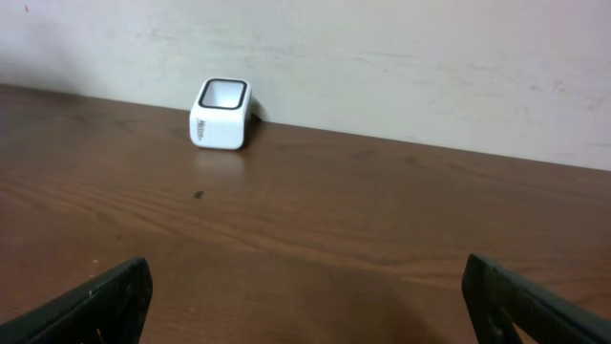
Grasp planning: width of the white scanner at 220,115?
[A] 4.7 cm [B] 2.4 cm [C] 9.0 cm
[C]
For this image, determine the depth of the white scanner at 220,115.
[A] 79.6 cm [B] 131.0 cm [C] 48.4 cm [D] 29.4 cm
[C]
